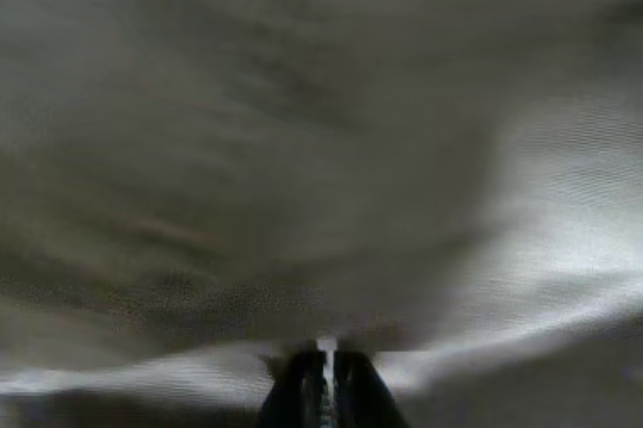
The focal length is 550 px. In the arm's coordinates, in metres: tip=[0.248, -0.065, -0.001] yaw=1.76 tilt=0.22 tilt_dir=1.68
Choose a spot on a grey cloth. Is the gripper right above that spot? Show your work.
Grey cloth: at (465, 133)
Going straight down, the gripper lands at: (315, 343)
Error right in the picture ≈ 0.025 m
Error up in the picture ≈ 0.040 m
Picture right, in the arm's axes = (cos(yaw), sin(yaw)) = (cos(1.76), sin(1.76)) = (-0.188, 0.982)
Picture up, in the arm's axes = (-sin(yaw), cos(yaw)) = (-0.982, -0.188)
Move = error right · picture right + error up · picture up = 0.025 · (-0.188, 0.982) + 0.040 · (-0.982, -0.188) = (-0.044, 0.017) m
Target = tip + move = (0.248, -0.065) + (-0.044, 0.017) = (0.204, -0.048) m
Length of the move = √((-0.044)² + 0.017²) = 0.047 m
Lined up (within 0.02 m)? 0.047 ≥ 0.02, so no
